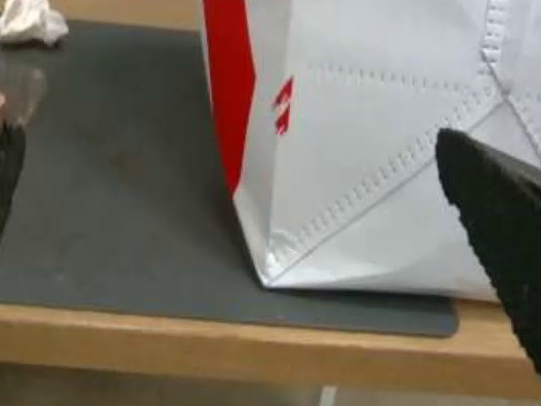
Seen from the camera, pixel column 301, row 231 lies at a depth of 0.262 metres.
The takeout bag at column 417, row 21 sits 0.231 metres from the camera.
The real-world distance between pixel column 369, row 168 and the takeout bag at column 417, row 21 is approximately 0.056 metres.
From the camera's viewpoint, the farther of pixel column 369, row 168 and pixel column 54, row 110 is pixel column 54, row 110.
